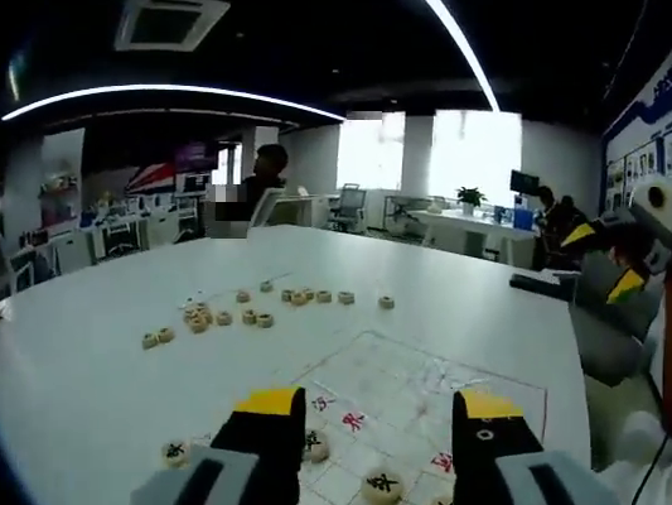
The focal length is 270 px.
Looking at pixel (404,176) and pixel (235,384), what sits nearer the lens is pixel (235,384).
Between pixel (556,303) and pixel (567,167), the more distant from the lens is pixel (567,167).
In camera coordinates, pixel (337,155) has a depth of 5.74 m.
The difference in camera distance, pixel (535,139) minus pixel (366,341), is 2.93 m.
As the crow flies, pixel (235,384) to pixel (404,176) is 5.17 m.
Measured in 3D, the distance from pixel (556,303) to pixel (535,139) is 4.51 m.
The 3D distance between pixel (567,167) and pixel (366,341) comes to 4.75 m.
